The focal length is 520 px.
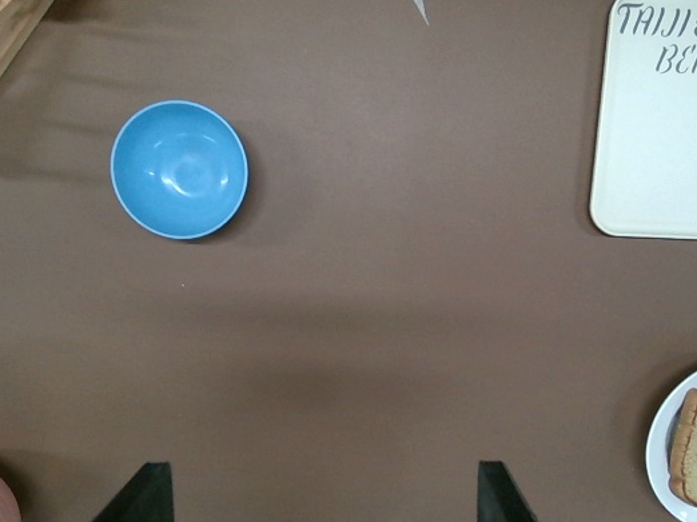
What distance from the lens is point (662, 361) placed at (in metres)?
0.594

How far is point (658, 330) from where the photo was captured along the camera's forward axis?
1.935ft

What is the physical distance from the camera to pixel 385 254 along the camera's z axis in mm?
577

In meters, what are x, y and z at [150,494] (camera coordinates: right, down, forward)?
(-0.052, 0.061, 0.134)

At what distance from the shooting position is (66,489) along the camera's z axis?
605 millimetres

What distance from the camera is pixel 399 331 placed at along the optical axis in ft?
1.927

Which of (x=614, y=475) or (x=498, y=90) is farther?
(x=614, y=475)

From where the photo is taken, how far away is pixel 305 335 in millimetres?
587

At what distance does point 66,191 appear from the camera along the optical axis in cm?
56.6

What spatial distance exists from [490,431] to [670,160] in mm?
369

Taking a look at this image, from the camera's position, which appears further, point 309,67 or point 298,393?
point 298,393

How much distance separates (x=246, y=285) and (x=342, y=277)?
108mm

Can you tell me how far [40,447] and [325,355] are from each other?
0.350 meters

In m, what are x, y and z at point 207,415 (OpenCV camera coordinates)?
(-0.163, 0.180, 0.596)

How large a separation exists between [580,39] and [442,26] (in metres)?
0.149

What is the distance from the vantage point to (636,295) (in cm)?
58.5

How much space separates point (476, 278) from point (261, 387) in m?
0.275

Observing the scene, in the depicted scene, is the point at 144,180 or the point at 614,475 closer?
the point at 144,180

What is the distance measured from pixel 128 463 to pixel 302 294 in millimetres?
289

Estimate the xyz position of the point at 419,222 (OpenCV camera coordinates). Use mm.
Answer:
(79, -43, 574)

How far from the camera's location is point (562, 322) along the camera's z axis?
58.8cm
